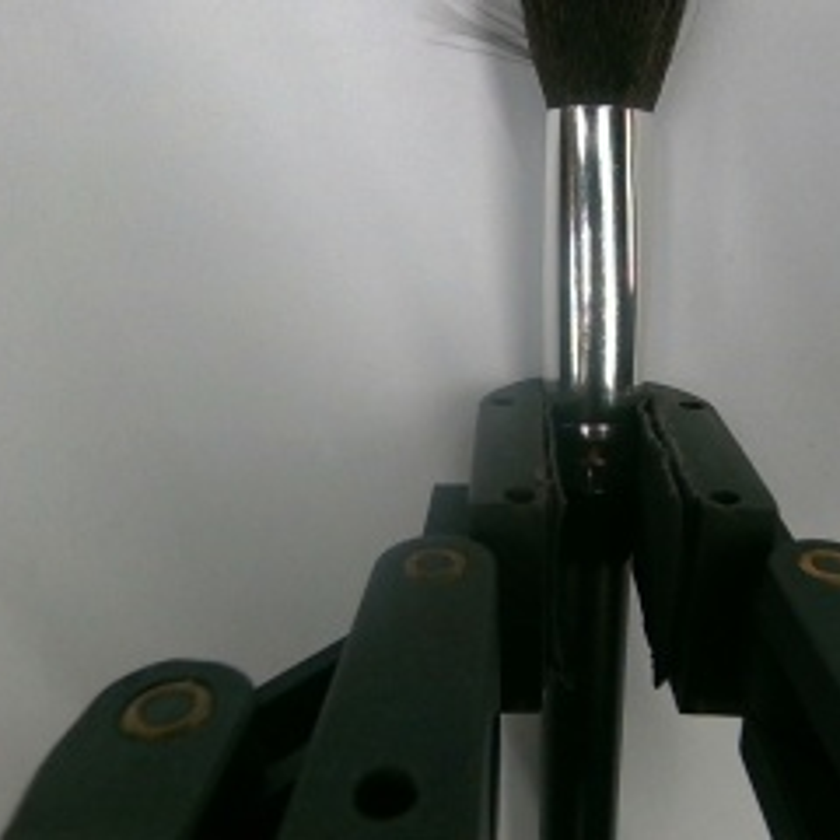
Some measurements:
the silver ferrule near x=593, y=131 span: 35 mm
